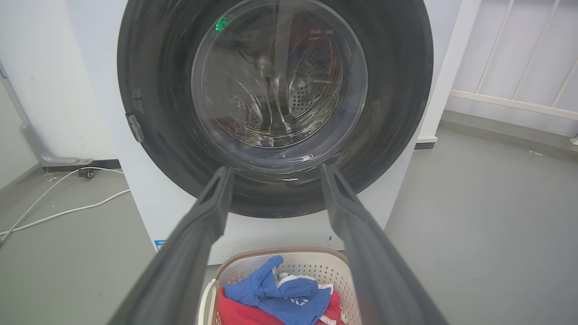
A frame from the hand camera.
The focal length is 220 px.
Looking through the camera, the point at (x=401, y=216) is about 81.2 cm away.
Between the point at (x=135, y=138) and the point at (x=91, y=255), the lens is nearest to the point at (x=135, y=138).
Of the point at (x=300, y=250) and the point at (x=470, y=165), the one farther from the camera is the point at (x=470, y=165).
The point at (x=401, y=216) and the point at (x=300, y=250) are 49.5 cm apart.
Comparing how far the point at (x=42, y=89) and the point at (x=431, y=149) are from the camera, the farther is the point at (x=431, y=149).
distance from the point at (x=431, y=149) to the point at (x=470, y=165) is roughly 20.9 cm
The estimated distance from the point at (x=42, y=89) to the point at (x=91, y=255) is 69.7 cm.
